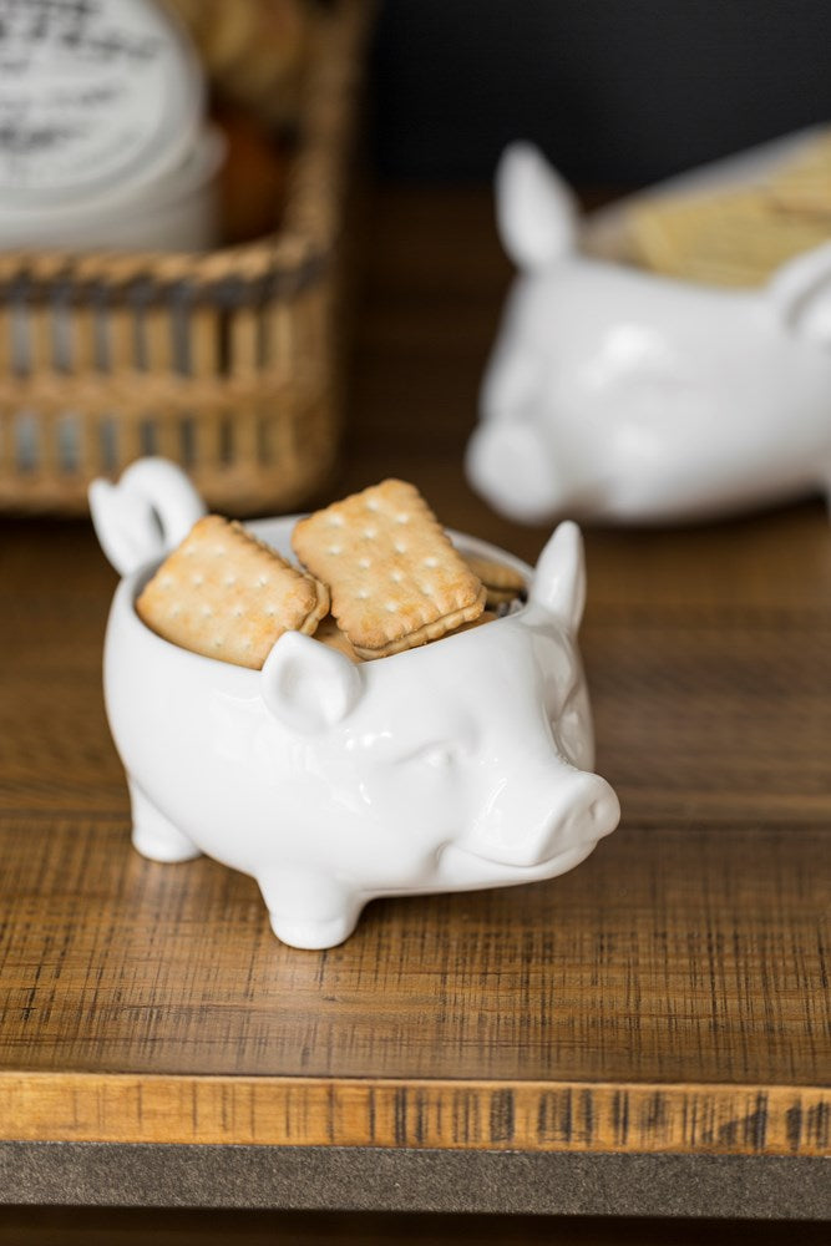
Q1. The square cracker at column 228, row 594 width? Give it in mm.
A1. 42 mm

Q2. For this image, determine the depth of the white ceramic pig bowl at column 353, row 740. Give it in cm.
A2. Looks like 73.5 cm.

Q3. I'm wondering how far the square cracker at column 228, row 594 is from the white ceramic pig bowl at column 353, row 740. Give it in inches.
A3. ~2.5 in

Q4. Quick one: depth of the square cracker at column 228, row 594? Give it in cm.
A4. About 76.2 cm from the camera.

